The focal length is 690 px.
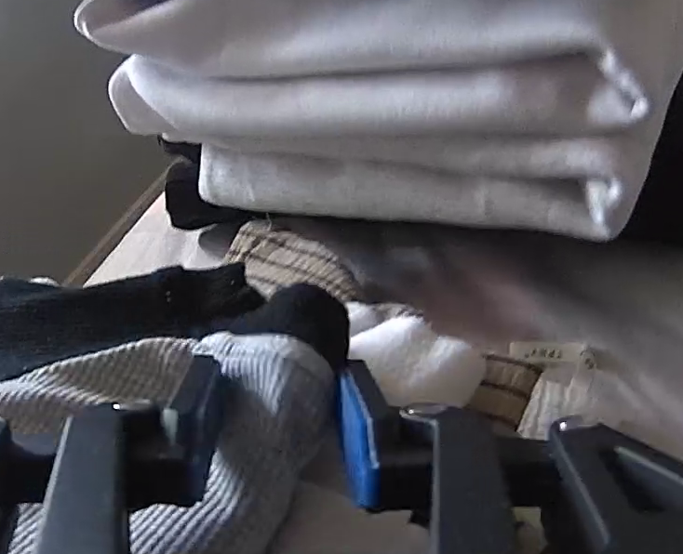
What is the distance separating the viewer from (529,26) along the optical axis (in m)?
0.184

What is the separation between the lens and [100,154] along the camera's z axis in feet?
4.143

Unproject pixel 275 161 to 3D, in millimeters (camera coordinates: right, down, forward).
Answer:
(-31, -54, 323)

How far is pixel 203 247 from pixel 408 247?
149 millimetres

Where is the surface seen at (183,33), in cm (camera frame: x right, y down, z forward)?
(-6.7, -10.4, 28.0)

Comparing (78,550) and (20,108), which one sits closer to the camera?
(78,550)

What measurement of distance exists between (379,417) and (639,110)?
0.128 meters

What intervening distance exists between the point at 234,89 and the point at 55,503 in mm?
237

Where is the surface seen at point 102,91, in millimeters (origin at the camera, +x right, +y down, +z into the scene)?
(-452, -349, 1235)

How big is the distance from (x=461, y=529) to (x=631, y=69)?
0.488 ft

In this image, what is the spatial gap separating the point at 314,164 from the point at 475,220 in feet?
0.275

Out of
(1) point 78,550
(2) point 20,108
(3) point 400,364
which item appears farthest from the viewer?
(2) point 20,108

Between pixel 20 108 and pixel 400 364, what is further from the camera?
pixel 20 108

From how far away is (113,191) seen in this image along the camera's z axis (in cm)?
130.4

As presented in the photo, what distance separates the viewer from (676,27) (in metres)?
0.188

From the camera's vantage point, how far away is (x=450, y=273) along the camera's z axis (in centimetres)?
35.2

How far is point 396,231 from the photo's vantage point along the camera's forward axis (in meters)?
0.386

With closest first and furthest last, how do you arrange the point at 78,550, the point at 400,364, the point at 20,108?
the point at 78,550 < the point at 400,364 < the point at 20,108

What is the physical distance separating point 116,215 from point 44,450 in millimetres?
1306

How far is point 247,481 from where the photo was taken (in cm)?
12.9

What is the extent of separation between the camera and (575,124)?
19.6 cm

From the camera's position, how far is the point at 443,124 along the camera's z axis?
0.733 ft
